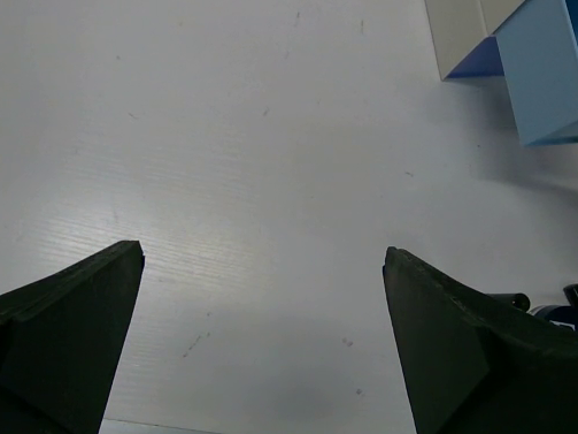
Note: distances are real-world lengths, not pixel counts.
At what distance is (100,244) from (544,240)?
0.394m

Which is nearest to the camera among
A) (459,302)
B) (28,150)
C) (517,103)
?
(459,302)

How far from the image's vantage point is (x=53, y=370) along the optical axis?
0.094m

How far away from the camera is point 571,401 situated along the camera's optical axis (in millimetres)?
56

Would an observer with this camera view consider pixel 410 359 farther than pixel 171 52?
No

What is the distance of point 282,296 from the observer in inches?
14.89

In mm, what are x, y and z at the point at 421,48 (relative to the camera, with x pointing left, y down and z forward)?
(-129, -165, 440)

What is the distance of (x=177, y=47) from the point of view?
15.90 inches

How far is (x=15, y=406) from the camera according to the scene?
0.080m

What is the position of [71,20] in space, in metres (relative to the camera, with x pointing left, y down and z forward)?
(0.196, -0.177, 0.395)

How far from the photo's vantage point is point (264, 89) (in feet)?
1.340

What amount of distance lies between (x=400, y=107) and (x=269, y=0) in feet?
0.531

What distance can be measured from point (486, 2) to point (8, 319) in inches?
15.62

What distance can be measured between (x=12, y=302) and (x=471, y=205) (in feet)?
1.302

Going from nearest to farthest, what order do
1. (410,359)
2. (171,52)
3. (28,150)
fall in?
1. (410,359)
2. (28,150)
3. (171,52)

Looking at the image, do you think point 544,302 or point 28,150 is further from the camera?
point 544,302

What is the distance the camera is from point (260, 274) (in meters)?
0.379

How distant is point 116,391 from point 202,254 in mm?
124

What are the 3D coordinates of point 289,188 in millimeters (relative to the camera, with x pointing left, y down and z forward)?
(0, -25, 396)

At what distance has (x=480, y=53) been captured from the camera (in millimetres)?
393

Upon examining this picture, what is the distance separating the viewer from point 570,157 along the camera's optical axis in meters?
0.440

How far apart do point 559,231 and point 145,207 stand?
376 millimetres
